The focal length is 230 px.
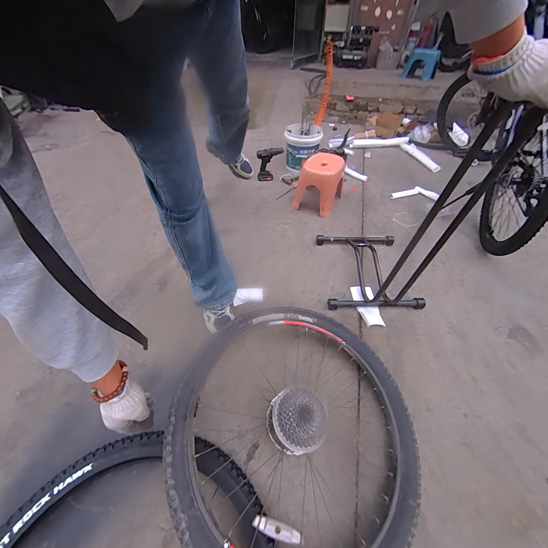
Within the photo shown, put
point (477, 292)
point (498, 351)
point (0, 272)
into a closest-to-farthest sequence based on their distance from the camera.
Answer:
1. point (0, 272)
2. point (498, 351)
3. point (477, 292)

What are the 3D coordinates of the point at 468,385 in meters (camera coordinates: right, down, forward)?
(0.653, 0.375, 0.786)

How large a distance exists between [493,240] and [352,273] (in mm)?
728

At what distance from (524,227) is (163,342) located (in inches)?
59.50

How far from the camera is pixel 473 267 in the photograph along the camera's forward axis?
1157 millimetres

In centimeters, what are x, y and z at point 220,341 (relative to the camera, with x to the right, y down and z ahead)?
(-15.8, 20.2, 69.7)

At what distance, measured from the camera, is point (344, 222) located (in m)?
1.367

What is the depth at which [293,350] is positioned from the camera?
2.851 feet

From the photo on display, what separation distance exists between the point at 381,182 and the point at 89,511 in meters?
2.026

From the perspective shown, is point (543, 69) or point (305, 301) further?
point (305, 301)

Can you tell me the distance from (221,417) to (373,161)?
1.977 m

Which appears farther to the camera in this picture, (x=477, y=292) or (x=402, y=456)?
(x=477, y=292)

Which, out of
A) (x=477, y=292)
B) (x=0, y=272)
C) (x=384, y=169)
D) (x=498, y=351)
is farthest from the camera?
(x=384, y=169)

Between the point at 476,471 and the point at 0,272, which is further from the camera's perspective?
the point at 476,471

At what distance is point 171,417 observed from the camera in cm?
55.4

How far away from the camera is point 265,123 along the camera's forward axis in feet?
7.390

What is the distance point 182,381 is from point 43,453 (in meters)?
0.458

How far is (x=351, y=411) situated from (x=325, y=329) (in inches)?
10.12

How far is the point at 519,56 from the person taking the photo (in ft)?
1.148

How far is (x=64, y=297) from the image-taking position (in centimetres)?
31.7

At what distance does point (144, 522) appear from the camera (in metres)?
0.568

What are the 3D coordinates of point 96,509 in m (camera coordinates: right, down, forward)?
(-0.437, 0.580, 0.577)

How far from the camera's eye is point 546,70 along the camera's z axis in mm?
351
